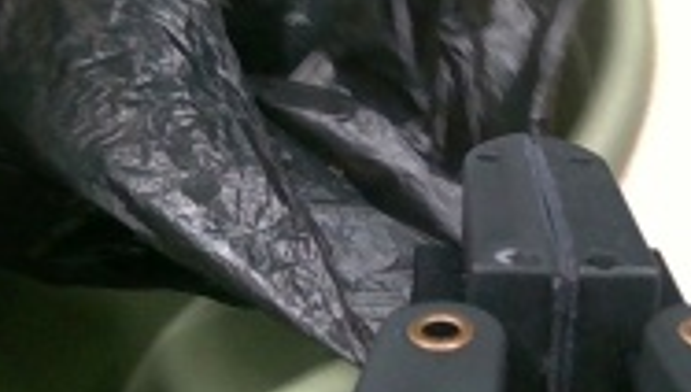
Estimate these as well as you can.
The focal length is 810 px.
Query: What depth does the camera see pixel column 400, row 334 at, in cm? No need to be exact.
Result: 7 centimeters
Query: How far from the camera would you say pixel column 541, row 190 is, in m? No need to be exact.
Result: 0.09 meters
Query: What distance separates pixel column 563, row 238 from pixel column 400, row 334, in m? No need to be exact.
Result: 0.02 meters
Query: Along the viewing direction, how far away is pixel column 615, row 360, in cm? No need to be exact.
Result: 8 centimeters
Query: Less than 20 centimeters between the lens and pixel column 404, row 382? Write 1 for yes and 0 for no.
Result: 1
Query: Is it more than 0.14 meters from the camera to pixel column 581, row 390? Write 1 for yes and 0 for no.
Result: 0
